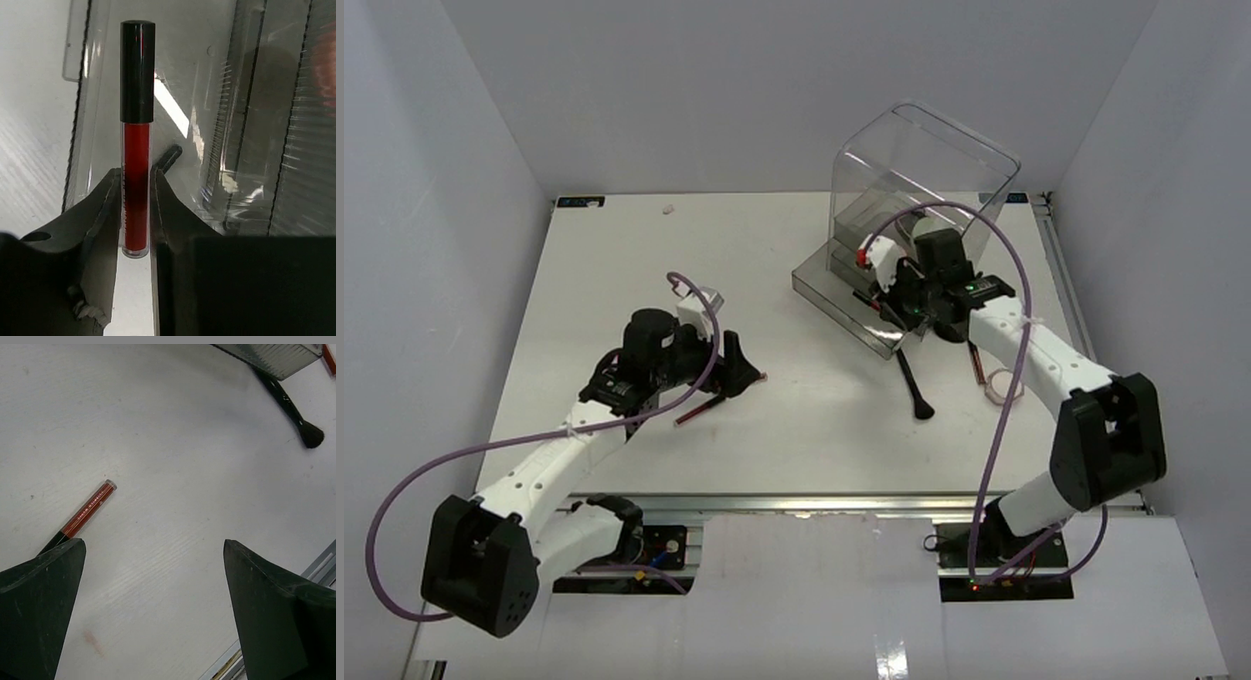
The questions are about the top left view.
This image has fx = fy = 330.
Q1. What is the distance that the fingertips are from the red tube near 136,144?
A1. Something like 1.0 inches.

